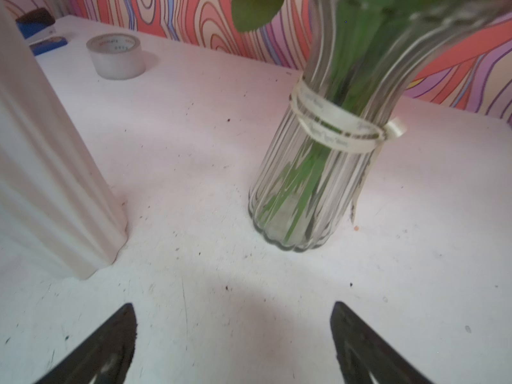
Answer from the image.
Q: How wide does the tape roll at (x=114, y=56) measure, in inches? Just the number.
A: 3.7
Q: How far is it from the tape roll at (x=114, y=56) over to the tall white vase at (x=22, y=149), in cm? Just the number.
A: 37.8
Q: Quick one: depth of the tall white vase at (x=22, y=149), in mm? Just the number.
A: 116
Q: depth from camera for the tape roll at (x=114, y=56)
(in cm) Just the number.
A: 40.5
